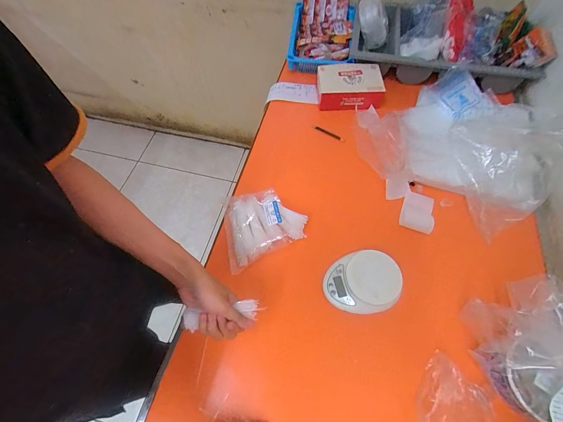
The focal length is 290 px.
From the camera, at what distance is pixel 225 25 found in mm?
1071

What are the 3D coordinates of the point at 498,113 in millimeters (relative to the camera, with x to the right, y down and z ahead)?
(490, -221, 647)

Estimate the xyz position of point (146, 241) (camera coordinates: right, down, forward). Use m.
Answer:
(-0.193, 0.044, 0.409)

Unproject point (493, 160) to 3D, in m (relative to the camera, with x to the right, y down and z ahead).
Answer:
(0.431, -0.102, 0.583)

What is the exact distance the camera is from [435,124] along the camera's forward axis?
0.71 metres

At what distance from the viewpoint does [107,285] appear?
17.26 inches

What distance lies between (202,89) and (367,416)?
1484mm

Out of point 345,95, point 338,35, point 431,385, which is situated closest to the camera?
point 431,385

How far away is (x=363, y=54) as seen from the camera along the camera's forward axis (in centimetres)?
78.2

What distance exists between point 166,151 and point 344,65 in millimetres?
1303

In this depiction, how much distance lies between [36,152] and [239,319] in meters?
0.36

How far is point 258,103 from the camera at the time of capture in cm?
143.8

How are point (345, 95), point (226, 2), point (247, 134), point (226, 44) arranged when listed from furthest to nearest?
point (247, 134) → point (226, 44) → point (226, 2) → point (345, 95)

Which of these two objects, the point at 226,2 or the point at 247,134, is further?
the point at 247,134

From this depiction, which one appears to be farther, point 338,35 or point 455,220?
point 338,35

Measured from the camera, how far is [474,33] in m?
0.69

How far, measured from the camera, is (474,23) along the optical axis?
2.283 feet

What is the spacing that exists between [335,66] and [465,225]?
517 mm

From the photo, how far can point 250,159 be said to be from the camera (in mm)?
1014

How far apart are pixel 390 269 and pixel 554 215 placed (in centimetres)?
32.2

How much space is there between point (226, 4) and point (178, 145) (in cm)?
91.6

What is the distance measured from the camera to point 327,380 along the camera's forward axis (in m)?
0.53
